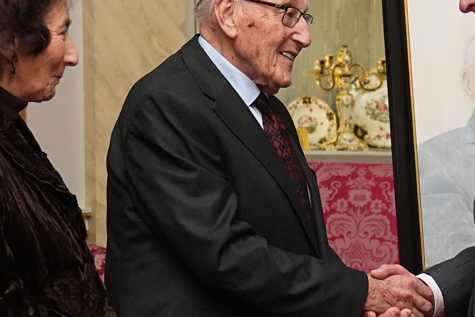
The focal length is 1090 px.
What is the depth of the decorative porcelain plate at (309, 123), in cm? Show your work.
Edges: (303, 96), (323, 149)
Actual size ≈ 28.7 cm
Size in pixels = sqrt((323 - 303)^2 + (149 - 96)^2) = 57 px
Distance = focal length * actual size / size in pixels = 1090 * 28.7 / 57 = 548.8 cm
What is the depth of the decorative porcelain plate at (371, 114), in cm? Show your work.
Edges: (382, 82), (387, 148)
Actual size ≈ 33.8 cm
Size in pixels = sqrt((387 - 382)^2 + (148 - 82)^2) = 66 px
Distance = focal length * actual size / size in pixels = 1090 * 33.8 / 66 = 558.2 cm
